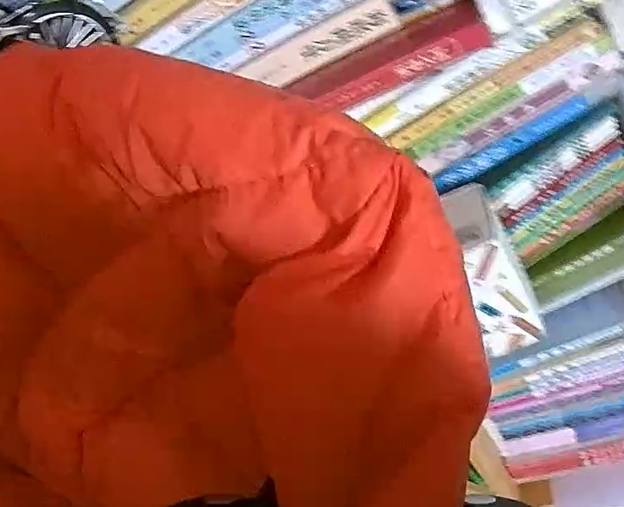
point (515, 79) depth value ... 16 inches.
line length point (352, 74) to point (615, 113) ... 8 inches.
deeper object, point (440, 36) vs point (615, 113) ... Point (615, 113).
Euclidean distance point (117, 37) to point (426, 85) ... 8 inches.
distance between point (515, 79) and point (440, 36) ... 4 inches.
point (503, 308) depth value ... 17 inches.
